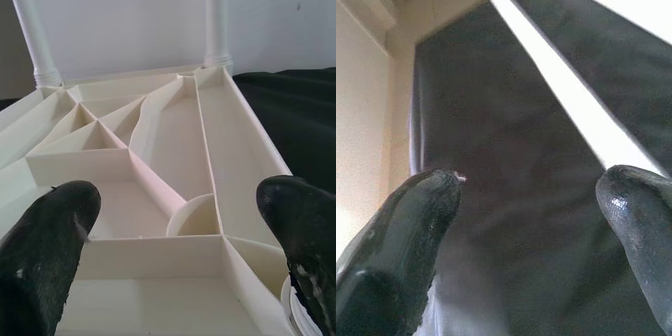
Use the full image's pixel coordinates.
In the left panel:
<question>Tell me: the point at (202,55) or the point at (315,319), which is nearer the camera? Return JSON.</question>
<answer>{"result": "point at (315,319)"}</answer>
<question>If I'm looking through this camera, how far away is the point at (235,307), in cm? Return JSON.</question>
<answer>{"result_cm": 13.3}</answer>
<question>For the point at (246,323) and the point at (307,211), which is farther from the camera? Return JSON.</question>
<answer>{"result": "point at (246,323)"}</answer>
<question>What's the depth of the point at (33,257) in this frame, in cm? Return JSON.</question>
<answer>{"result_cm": 6.0}</answer>
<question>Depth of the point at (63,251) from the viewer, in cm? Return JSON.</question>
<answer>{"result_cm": 7.2}</answer>
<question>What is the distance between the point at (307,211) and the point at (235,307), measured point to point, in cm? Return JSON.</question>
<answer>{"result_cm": 7.8}</answer>
